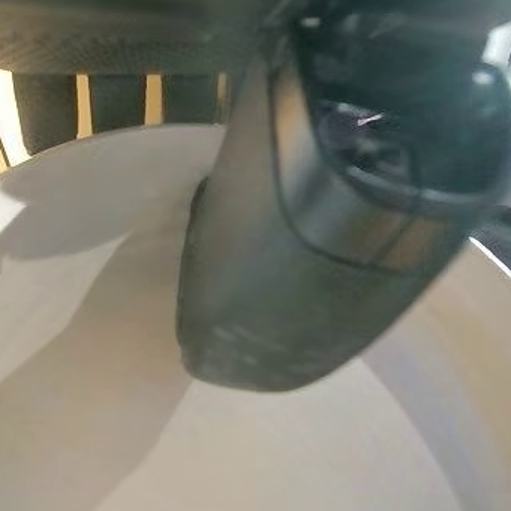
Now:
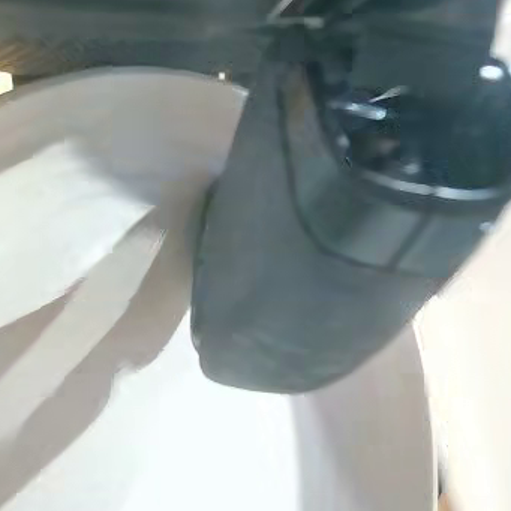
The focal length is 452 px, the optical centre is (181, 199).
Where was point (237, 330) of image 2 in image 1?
moved
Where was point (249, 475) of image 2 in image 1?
out of view
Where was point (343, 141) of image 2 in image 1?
moved
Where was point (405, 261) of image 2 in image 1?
on the gripper
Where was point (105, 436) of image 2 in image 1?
out of view
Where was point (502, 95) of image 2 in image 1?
on the gripper
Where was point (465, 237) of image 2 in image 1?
on the gripper
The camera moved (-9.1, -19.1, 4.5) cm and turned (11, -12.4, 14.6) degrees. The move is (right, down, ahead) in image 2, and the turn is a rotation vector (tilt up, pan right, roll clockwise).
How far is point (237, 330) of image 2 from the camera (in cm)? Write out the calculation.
Match in image 1: it moved, so can't triangulate
Depth ≈ 7.9 cm
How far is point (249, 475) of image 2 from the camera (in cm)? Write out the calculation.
Match in image 1: out of view, so can't triangulate
Depth ≈ 12.8 cm
